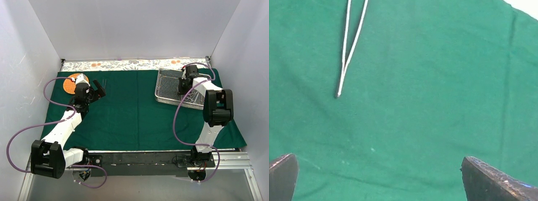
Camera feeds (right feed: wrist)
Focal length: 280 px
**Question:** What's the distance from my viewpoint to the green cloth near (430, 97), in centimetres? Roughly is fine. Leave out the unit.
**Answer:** 34

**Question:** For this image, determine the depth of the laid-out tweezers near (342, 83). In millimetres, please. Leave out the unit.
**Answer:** 287

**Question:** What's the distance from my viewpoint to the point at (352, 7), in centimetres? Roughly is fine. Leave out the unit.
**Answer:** 31

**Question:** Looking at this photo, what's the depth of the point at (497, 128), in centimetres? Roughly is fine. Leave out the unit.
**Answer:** 39

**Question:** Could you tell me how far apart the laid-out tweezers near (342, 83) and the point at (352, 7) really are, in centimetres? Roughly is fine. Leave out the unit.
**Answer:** 9

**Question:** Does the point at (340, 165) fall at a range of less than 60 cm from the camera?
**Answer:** yep

